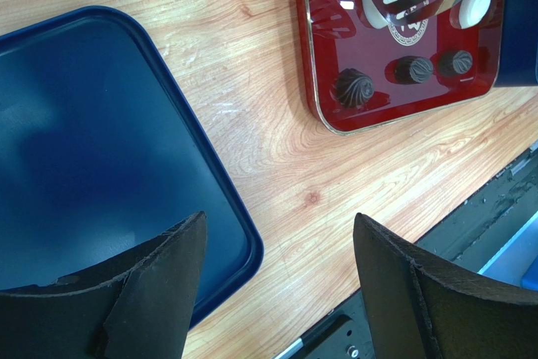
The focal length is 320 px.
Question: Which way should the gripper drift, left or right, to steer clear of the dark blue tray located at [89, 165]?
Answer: right

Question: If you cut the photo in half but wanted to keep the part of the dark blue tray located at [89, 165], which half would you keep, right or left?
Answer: left

